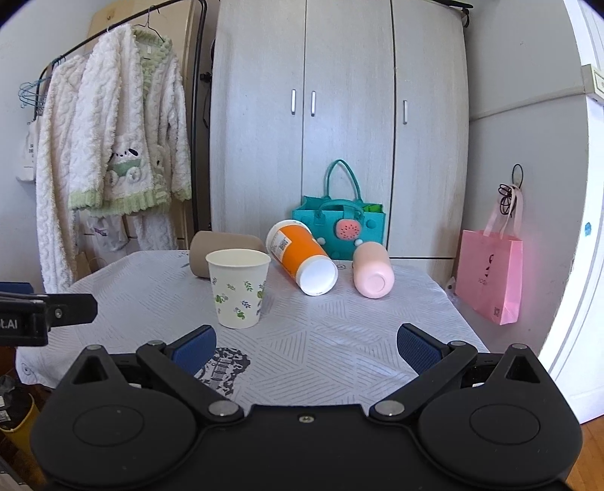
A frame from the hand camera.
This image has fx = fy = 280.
Prompt: Estimate the real-world distance between the orange cup located at (300, 257) and point (226, 142). (Unit: m)
Response: 0.761 m

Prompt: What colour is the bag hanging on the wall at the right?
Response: Pink

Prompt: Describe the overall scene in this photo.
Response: A black gripper faces a cloth-covered table holding several cups and a bag in an indoor room. Behind the table stands a tall pale wardrobe, with fluffy clothes hanging from a rack on the left. Another bag hangs on the wall to the right.

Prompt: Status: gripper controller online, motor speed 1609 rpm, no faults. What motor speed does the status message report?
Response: 1609 rpm

Prompt: How far away does the orange cup located at (300, 257) sit from the point where this was shot (m)?
Response: 0.399 m

Prompt: In three-dimensional space, how far apart are the table located at (340, 340) and point (359, 268) (m)?
Response: 0.129 m

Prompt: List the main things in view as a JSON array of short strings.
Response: ["cups", "handbag", "hanging bag", "table", "tablecloth", "wardrobe", "clothes rack", "fluffy clothes", "gripper"]

